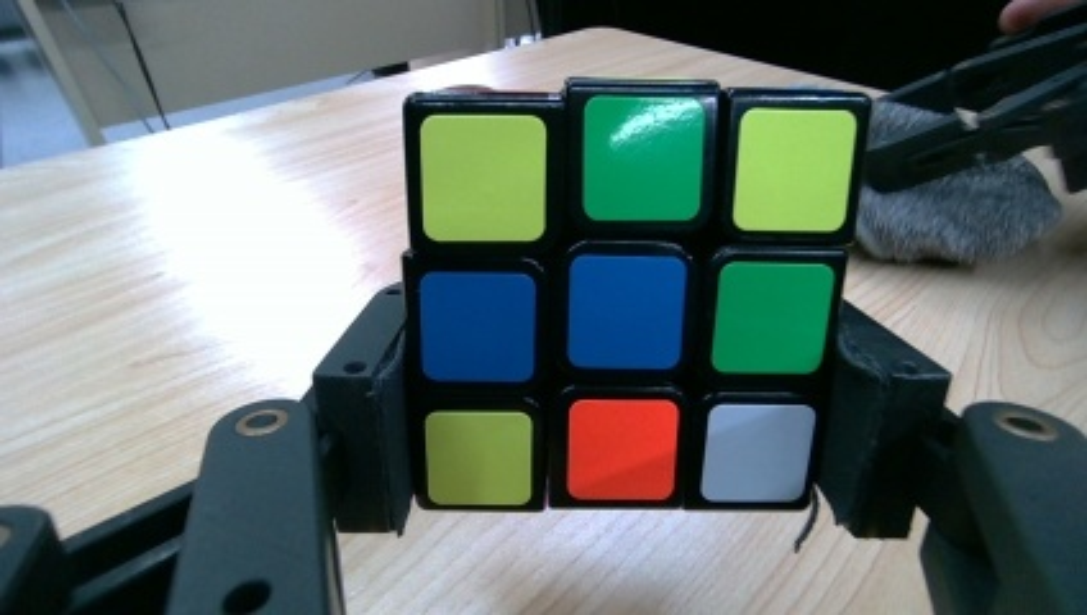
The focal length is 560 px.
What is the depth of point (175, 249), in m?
0.265
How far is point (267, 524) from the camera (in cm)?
5.5
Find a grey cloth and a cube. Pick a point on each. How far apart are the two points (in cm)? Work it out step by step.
Grey cloth: at (954, 213), depth ≈ 24.4 cm
Cube: at (629, 293), depth ≈ 8.2 cm
Gap across the image ≈ 17.4 cm
Depth gap = 24.4 - 8.2 = 16.2 cm
Distance = √(gap across the image² + depth gap²) = √(17.4² + 16.2²) = 23.8 cm
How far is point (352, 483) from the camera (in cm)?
7.7
